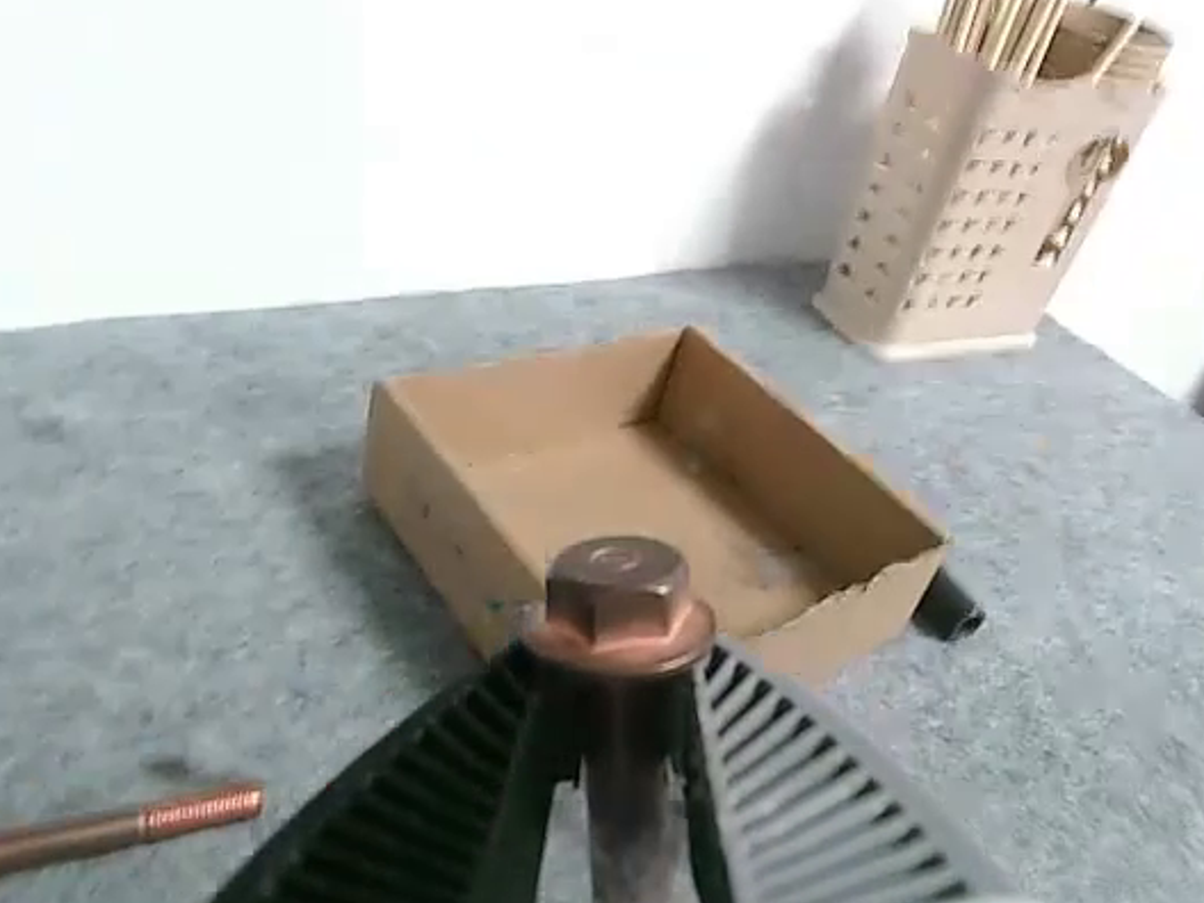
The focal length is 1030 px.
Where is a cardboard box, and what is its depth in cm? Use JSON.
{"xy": [646, 434], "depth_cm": 45.9}
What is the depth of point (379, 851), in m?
0.090
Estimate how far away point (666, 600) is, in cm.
11.2
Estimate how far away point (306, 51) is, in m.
0.415
